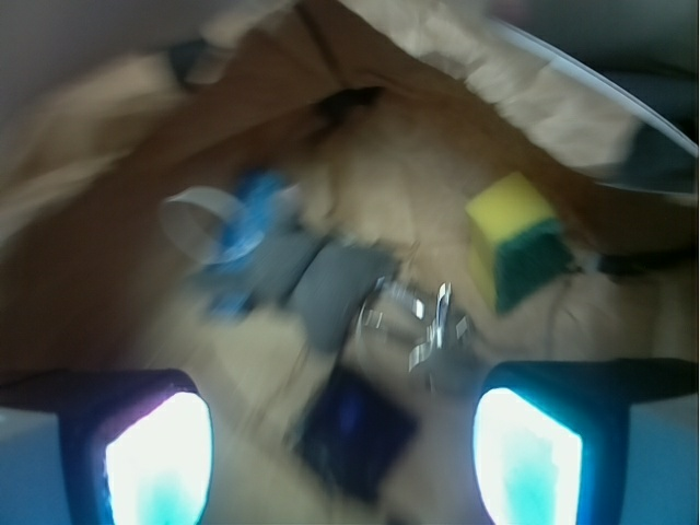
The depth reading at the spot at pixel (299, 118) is 0.19 m.
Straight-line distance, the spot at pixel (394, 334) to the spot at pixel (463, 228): 0.07 m.
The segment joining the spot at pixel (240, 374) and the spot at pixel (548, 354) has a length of 0.15 m.
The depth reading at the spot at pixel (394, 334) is 0.18 m.
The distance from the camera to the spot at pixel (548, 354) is 0.17 m.
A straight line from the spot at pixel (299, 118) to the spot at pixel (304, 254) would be 0.08 m long.
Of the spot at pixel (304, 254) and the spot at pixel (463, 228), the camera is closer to the spot at pixel (304, 254).
